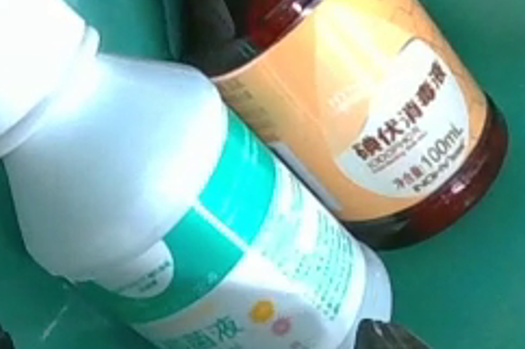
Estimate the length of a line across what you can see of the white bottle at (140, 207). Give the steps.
True size ≈ 4.0 cm
Endpoints: (70, 278), (233, 115)
Size in the image = √((233 - 70)² + (278 - 115)²) = 231 px
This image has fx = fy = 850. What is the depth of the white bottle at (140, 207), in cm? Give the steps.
Distance = focal length · true size / size in the image = 850 · 4.0 / 231 = 14.7 cm
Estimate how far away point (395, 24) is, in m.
0.159
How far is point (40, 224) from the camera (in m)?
0.146
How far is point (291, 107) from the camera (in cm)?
16.1
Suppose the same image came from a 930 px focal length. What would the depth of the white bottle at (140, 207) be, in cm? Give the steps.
Distance = focal length · true size / size in the image = 930 · 4.0 / 231 = 16.1 cm
